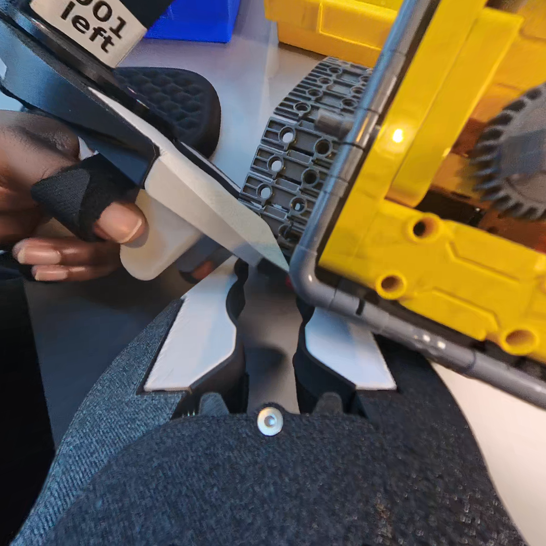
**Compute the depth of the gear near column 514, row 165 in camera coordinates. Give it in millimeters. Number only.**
46

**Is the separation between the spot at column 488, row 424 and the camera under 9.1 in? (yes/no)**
yes

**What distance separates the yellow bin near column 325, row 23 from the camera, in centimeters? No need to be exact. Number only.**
23

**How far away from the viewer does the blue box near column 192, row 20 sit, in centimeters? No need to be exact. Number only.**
25

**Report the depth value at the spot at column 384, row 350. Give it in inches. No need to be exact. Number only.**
3

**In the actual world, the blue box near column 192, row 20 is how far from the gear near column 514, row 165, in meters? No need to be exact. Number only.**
0.36

